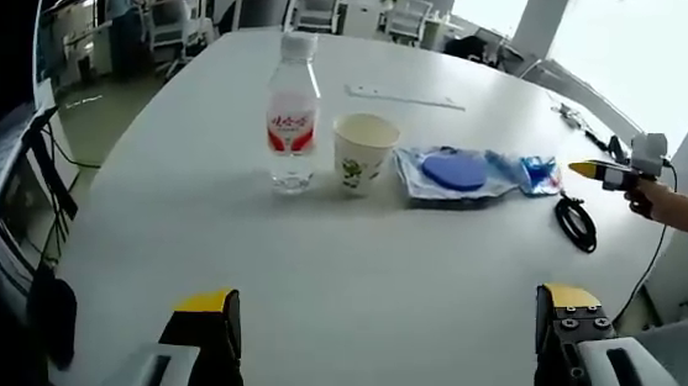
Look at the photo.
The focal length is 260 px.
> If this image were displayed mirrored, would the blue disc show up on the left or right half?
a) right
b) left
b)
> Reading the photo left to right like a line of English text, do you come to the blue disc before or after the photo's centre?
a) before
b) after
b)
